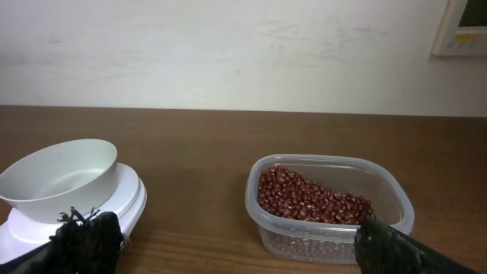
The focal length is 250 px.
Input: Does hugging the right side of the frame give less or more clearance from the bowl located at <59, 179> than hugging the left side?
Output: more
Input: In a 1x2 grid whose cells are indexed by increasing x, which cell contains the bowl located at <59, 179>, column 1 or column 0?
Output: column 0
